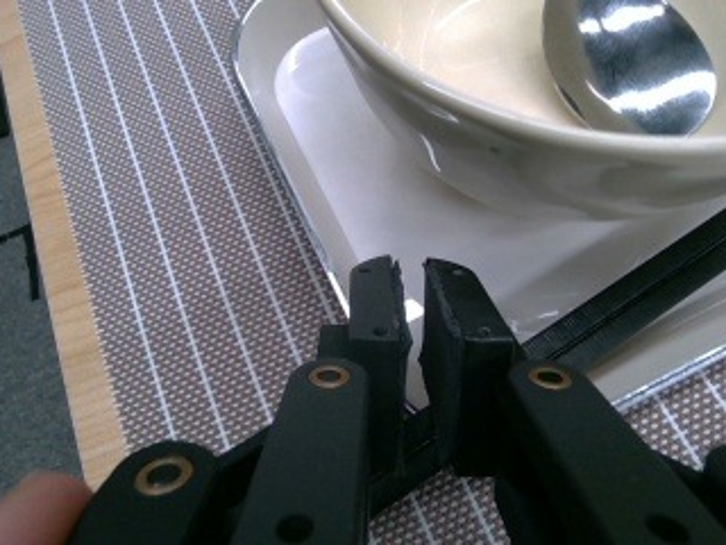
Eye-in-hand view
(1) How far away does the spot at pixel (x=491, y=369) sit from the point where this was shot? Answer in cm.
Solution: 7.5cm
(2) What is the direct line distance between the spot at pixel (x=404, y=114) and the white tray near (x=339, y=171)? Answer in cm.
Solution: 6.3cm
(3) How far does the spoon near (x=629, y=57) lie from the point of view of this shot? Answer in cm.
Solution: 11.7cm
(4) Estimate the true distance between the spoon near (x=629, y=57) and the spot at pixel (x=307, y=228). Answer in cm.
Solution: 8.8cm
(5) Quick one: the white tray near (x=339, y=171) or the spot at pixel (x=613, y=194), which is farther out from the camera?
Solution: the white tray near (x=339, y=171)
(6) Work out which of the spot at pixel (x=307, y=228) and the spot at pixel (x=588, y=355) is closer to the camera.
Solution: the spot at pixel (x=588, y=355)
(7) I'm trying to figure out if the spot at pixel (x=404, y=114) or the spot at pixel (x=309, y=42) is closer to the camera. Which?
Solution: the spot at pixel (x=404, y=114)
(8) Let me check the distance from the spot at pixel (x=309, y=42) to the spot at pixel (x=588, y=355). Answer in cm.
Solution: 13.0cm
